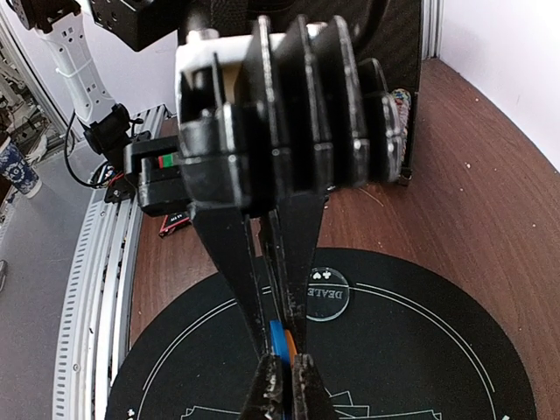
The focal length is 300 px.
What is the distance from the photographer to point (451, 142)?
43.3cm

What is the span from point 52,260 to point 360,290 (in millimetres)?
526

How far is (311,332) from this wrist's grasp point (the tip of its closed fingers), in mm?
220

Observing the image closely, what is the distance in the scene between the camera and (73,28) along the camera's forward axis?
0.284 m

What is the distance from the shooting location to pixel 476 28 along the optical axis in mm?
465

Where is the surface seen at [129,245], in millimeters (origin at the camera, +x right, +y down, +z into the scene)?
(-240, 60, 420)

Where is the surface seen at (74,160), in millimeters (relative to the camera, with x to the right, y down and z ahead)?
(-533, -119, 625)

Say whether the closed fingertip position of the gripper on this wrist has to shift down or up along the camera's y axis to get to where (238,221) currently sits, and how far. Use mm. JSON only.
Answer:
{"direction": "up", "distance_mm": 49}

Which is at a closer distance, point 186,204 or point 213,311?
point 186,204

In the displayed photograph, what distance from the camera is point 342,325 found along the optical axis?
294 mm

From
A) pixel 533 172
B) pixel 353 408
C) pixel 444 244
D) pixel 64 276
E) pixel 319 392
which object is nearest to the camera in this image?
pixel 319 392

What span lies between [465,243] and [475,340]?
12.4 cm

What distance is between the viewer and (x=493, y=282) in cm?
28.4

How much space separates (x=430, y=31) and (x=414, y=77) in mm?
288

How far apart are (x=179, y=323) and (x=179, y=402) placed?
9.7cm

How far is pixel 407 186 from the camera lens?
395 millimetres

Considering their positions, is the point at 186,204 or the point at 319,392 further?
the point at 186,204

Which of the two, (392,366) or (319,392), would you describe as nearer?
(319,392)

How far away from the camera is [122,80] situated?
24.16 inches

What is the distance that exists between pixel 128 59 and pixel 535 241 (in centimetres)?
85.7

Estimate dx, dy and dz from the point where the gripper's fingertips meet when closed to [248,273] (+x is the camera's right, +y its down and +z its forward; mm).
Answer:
(-15, -30, 19)

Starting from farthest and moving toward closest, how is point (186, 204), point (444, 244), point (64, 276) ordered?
point (64, 276) → point (444, 244) → point (186, 204)

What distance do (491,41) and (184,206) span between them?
2.169 ft

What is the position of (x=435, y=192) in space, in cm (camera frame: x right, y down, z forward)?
(21.2, -2.0, 37.9)

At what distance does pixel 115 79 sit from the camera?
0.607 m

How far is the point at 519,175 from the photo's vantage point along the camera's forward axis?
36.5 cm

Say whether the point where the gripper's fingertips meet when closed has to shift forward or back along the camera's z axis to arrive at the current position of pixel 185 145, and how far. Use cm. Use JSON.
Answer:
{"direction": "back", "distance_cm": 5.3}
